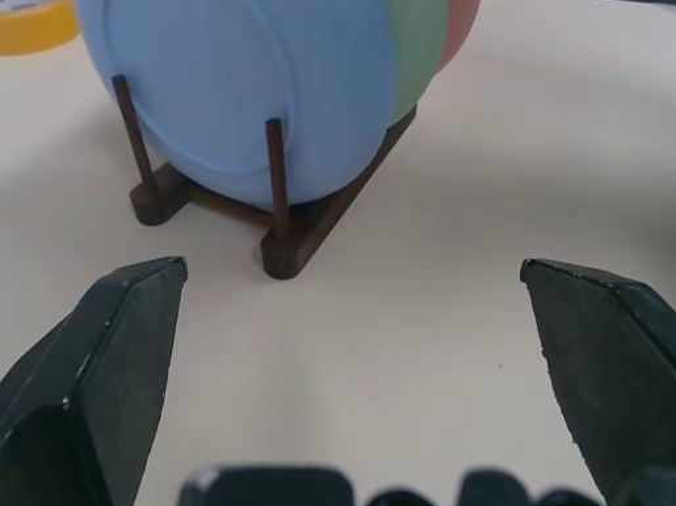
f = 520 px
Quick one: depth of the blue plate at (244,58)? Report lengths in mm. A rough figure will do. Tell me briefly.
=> The camera is separated from the blue plate at (244,58) by 220 mm.
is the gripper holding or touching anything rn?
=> No, the jaws are open with nothing between them.
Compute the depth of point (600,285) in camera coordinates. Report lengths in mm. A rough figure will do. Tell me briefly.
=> In this image, the depth of point (600,285) is roughly 81 mm.
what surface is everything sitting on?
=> A plain off-white tabletop
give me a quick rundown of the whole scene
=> A dark brown rack with upright pegs stands on a pale surface, holding blue, green and pinkish-red plates on edge. A yellow rounded item is partly visible in the top left corner. Two dark gripper jaws come in from the left and right, with clear space between them.
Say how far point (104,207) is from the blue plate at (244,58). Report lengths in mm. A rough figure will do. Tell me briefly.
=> The actual distance between point (104,207) and the blue plate at (244,58) is close to 160 mm.
